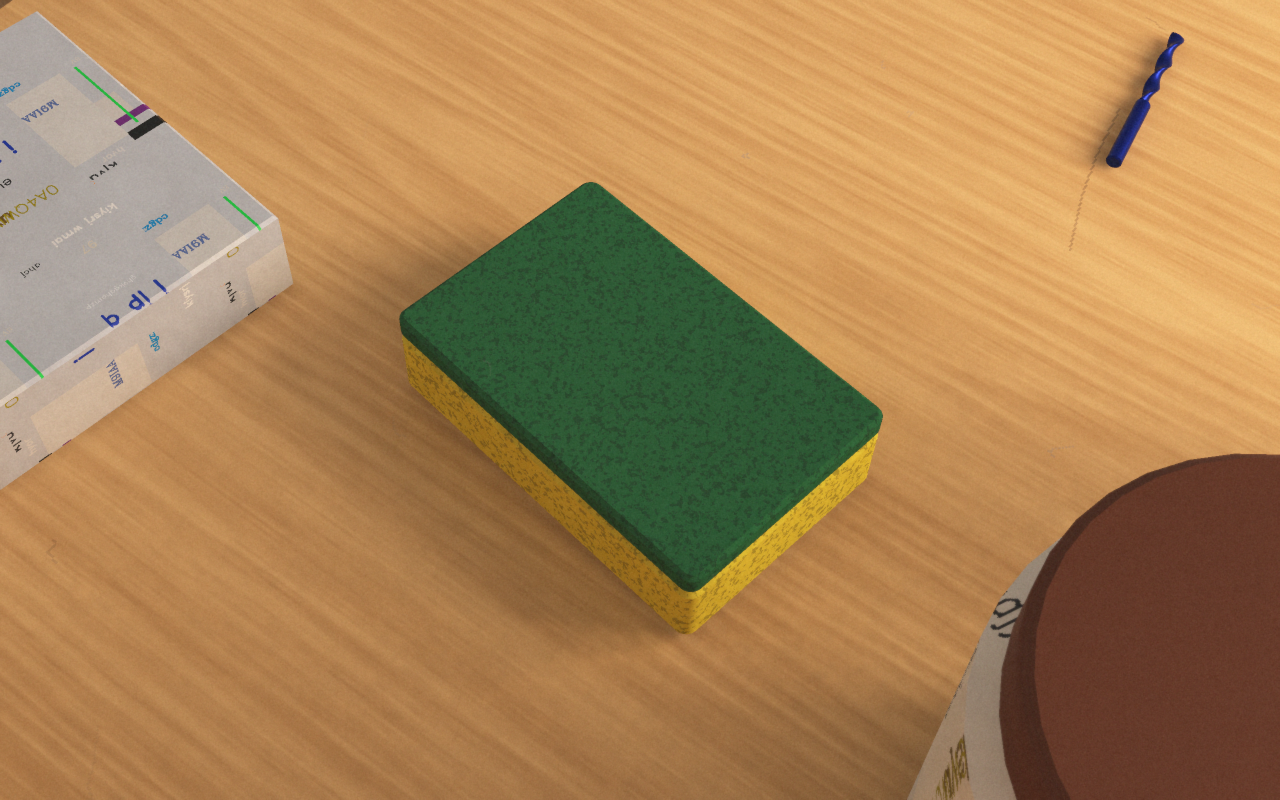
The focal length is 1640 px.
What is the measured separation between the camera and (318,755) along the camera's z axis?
321mm

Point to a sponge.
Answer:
[640,402]

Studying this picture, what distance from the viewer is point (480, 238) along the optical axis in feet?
1.299

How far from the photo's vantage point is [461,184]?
0.405 m

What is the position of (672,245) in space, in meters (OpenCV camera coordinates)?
(0.007, -0.034, 0.363)

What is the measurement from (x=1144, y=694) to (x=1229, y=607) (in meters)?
0.019

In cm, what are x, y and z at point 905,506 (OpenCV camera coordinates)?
(5.8, 2.3, 35.7)

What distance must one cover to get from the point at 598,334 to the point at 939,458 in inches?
3.20

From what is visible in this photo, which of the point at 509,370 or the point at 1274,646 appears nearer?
the point at 1274,646

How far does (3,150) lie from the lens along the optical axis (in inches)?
14.72

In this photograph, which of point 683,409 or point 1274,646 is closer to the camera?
point 1274,646

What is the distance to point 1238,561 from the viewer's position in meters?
0.230

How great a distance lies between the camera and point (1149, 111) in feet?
1.399

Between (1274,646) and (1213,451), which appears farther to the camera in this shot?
(1213,451)

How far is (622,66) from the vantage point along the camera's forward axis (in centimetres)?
43.0

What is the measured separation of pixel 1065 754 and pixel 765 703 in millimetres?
122

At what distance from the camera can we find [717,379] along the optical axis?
1.126 feet

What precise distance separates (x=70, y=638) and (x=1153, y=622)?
0.710 feet
